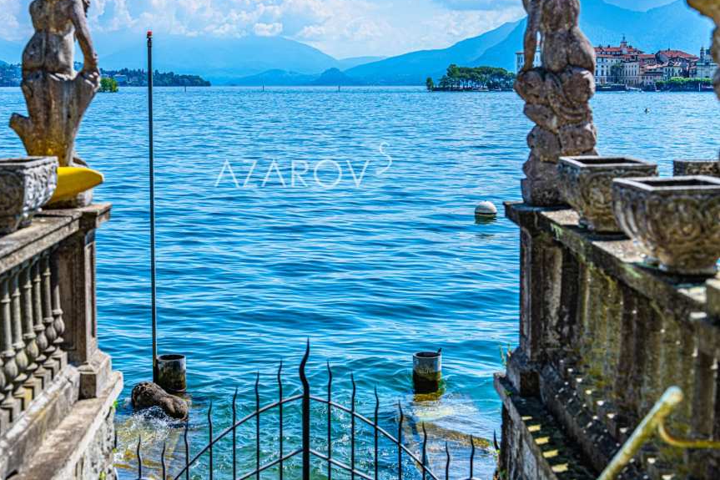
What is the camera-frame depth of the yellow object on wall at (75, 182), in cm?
700.4
